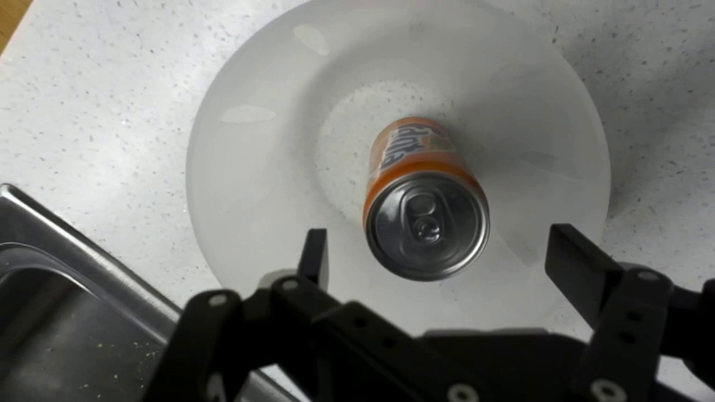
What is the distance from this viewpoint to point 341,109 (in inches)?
10.48

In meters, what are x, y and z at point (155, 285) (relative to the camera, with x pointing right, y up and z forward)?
(-0.168, -0.068, 0.336)

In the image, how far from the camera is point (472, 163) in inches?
10.77

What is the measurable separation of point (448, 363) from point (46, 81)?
0.32 m

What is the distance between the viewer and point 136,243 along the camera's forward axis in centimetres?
32.2

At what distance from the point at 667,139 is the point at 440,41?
6.17 inches

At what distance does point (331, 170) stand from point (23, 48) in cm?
21.6

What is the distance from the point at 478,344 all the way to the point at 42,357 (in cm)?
44.4

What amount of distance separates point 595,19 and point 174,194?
0.975ft

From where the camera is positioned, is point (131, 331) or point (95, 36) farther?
point (131, 331)

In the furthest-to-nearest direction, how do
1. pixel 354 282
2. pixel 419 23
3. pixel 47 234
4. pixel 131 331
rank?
1. pixel 131 331
2. pixel 47 234
3. pixel 354 282
4. pixel 419 23

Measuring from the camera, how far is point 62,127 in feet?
0.94

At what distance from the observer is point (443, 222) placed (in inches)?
6.48

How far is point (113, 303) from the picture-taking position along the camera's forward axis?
1.125ft

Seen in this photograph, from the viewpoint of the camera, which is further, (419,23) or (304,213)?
(304,213)

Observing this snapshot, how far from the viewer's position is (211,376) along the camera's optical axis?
85 millimetres

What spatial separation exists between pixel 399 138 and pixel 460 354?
0.14m

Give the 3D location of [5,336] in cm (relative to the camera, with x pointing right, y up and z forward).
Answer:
(-32.1, -12.3, 37.2)

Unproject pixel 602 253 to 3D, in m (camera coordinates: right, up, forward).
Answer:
(0.078, -0.017, 0.133)

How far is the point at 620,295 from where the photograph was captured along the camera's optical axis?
10.3cm

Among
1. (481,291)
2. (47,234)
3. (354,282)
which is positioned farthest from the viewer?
(47,234)

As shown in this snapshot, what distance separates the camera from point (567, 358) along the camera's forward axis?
8.9cm

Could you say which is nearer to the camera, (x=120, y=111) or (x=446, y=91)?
(x=446, y=91)
